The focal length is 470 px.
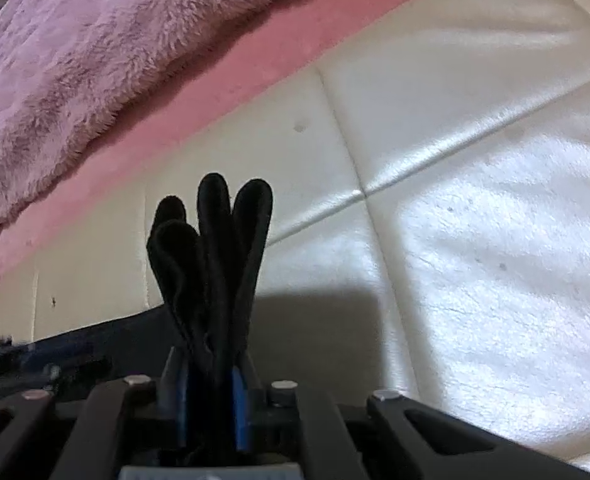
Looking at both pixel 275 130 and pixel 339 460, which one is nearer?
pixel 339 460

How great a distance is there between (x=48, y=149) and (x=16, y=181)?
83 millimetres

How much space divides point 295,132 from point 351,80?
58 millimetres

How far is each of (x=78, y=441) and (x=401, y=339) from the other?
0.200 m

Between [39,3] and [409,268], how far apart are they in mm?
1075

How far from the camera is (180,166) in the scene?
415 mm

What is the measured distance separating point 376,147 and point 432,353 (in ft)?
0.447

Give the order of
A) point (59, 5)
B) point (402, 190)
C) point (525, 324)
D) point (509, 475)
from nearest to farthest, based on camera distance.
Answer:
1. point (509, 475)
2. point (525, 324)
3. point (402, 190)
4. point (59, 5)

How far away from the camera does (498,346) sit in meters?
0.211

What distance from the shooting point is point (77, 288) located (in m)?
0.436

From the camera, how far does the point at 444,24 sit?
30.5 cm

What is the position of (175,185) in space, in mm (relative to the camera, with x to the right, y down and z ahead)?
(-106, -49, 407)

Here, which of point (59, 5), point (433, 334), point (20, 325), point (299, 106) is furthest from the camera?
point (59, 5)

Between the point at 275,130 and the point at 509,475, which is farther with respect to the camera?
the point at 275,130

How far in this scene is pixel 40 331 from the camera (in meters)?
0.450

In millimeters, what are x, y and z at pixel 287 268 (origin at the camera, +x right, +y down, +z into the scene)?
(-5, 18, 302)

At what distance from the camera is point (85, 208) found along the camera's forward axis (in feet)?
1.612

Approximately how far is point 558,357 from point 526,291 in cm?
3.7

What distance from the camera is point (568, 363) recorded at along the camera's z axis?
0.188m

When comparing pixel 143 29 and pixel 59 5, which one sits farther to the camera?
pixel 59 5

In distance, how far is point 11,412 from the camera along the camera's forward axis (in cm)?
7.3

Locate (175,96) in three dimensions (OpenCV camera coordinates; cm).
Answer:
(-11.7, -14.6, 45.0)

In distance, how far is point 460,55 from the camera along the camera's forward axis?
288mm
